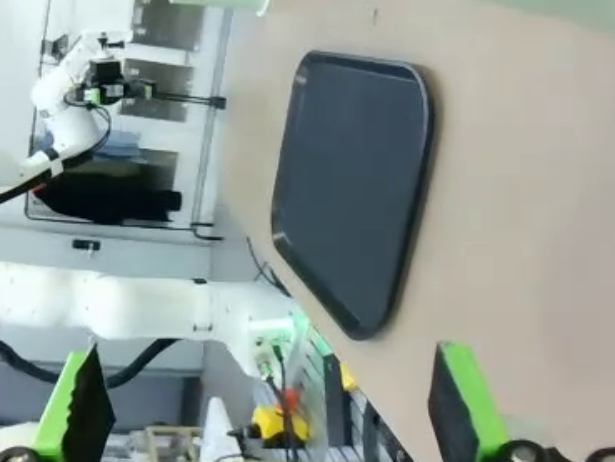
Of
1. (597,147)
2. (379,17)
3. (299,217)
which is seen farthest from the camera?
(299,217)

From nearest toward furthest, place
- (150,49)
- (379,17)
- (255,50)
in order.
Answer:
(379,17) < (255,50) < (150,49)

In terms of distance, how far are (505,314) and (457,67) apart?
201 mm

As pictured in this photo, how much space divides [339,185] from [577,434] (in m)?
0.396

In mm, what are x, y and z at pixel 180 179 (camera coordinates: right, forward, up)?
(-922, 4351, 374)

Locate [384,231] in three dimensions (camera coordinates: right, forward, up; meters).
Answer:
(0.071, 0.561, 0.000)

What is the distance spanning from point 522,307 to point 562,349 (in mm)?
46

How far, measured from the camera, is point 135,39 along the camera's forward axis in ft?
12.980

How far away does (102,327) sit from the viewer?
37.30 inches

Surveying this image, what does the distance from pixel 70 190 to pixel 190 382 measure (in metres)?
2.292

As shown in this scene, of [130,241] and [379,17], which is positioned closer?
[379,17]

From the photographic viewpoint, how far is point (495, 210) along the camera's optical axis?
419 millimetres

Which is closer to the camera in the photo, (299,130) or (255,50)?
(299,130)

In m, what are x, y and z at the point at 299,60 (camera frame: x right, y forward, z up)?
(-0.010, 0.810, 0.232)

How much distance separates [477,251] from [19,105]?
13.261 feet

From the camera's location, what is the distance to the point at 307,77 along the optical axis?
76.3 centimetres

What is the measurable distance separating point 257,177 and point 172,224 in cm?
354.2

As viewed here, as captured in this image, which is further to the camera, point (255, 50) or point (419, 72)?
point (255, 50)

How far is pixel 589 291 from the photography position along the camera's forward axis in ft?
1.089

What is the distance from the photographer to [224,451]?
128.7 cm

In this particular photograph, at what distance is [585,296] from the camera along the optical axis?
33.5 cm

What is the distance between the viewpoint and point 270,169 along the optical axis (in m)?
0.891

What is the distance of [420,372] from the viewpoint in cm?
48.9
